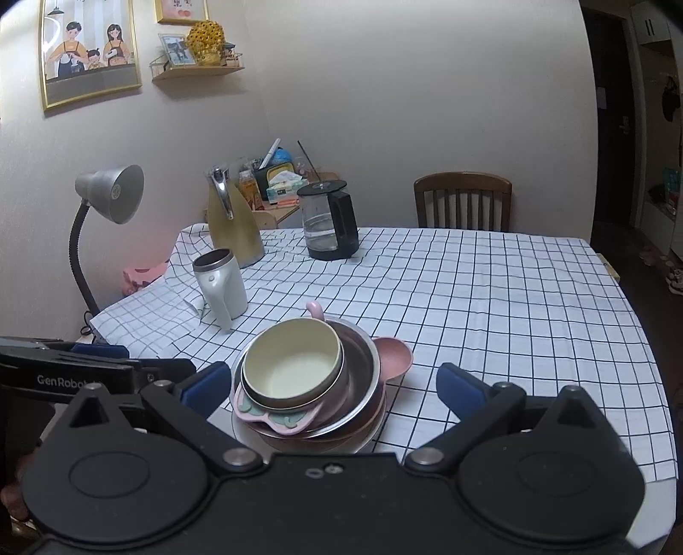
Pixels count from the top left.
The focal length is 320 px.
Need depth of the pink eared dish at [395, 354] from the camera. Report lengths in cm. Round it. It's about 41 cm away.
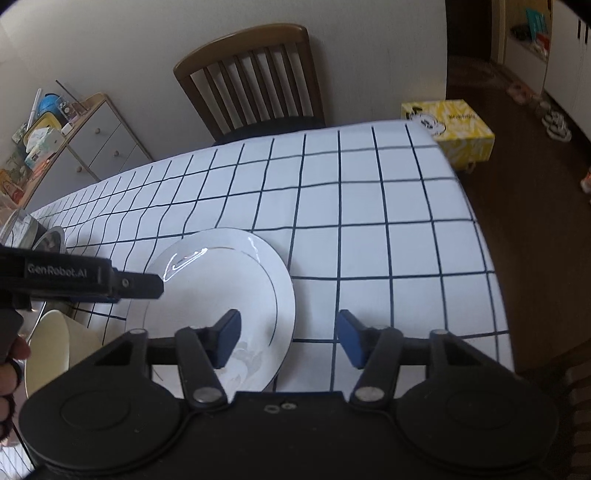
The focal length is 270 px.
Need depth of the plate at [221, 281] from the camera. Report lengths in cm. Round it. It's about 23 cm away.
